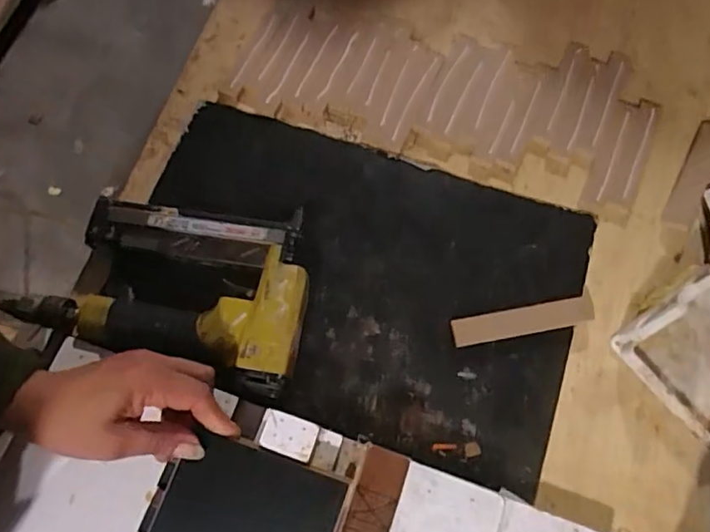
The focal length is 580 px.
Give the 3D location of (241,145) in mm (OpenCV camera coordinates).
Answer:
(-106, -113, 540)

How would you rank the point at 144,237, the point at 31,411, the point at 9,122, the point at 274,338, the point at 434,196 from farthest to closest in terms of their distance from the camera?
the point at 9,122 → the point at 434,196 → the point at 144,237 → the point at 274,338 → the point at 31,411

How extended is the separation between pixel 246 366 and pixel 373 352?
104mm

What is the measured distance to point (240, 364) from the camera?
16.58 inches

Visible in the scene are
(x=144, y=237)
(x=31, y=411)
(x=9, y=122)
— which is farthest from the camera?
(x=9, y=122)

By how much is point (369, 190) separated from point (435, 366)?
0.558ft

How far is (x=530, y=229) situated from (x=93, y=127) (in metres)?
1.160

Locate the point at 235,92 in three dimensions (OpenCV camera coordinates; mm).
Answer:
(-113, -164, 542)

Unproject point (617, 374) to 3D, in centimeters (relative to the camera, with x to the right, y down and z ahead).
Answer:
(20.8, 8.6, 45.9)

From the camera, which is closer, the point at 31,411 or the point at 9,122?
the point at 31,411

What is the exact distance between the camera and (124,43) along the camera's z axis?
1446mm

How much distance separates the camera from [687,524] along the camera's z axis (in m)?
0.432

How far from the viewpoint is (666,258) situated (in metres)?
0.492

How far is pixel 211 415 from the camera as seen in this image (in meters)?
0.389

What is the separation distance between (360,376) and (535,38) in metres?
0.432

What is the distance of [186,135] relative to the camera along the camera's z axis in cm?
53.6

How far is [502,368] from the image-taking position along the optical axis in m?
0.457

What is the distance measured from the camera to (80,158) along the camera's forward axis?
1.312 meters

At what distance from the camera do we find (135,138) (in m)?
1.344

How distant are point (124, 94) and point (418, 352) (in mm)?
1214

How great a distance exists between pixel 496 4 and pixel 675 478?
0.505 meters

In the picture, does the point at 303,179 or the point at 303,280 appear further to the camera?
the point at 303,179

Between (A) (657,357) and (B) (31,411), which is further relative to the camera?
(A) (657,357)
